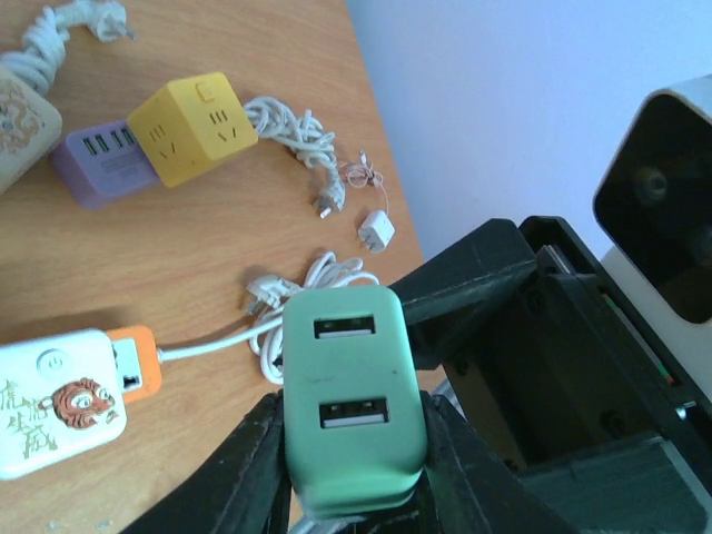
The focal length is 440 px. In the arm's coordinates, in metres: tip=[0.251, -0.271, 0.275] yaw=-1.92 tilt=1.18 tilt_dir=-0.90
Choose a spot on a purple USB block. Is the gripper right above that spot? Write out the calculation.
Purple USB block: at (100, 160)
Where the gripper would land: (49, 441)
Offset right in the image ≈ -0.003 m
Offset up in the image ≈ 0.183 m
Image right, in the arm's axes = (cos(yaw), sin(yaw)) = (cos(-1.92), sin(-1.92)) = (-0.342, -0.940)
Image up, in the arm's axes = (-sin(yaw), cos(yaw)) = (0.940, -0.342)
Move = offset right * image right + offset up * image up = -0.003 * (-0.342, -0.940) + 0.183 * (0.940, -0.342) = (0.173, -0.060) m
Goal = tip + move = (0.251, -0.271) + (0.173, -0.060) = (0.424, -0.331) m
Length of the move = sqrt(0.173^2 + (-0.060)^2) = 0.183 m
Lined up (within 0.02 m)? 0.183 >= 0.02, so no
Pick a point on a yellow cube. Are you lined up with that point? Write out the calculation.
Yellow cube: at (191, 127)
Where the gripper would land: (49, 441)
Offset right in the image ≈ 0.026 m
Offset up in the image ≈ 0.200 m
Image right, in the arm's axes = (cos(yaw), sin(yaw)) = (cos(-1.92), sin(-1.92)) = (-0.342, -0.940)
Image up, in the arm's axes = (-sin(yaw), cos(yaw)) = (0.940, -0.342)
Move = offset right * image right + offset up * image up = 0.026 * (-0.342, -0.940) + 0.200 * (0.940, -0.342) = (0.179, -0.093) m
Goal = tip + move = (0.251, -0.271) + (0.179, -0.093) = (0.430, -0.364) m
Length of the move = sqrt(0.179^2 + (-0.093)^2) = 0.202 m
Lined up (within 0.02 m)? 0.202 >= 0.02, so no
